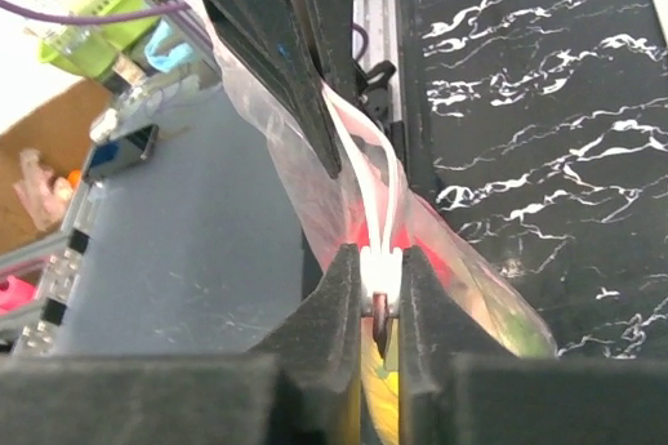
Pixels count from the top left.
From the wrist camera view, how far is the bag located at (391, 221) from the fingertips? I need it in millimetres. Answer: Something like 16 millimetres.
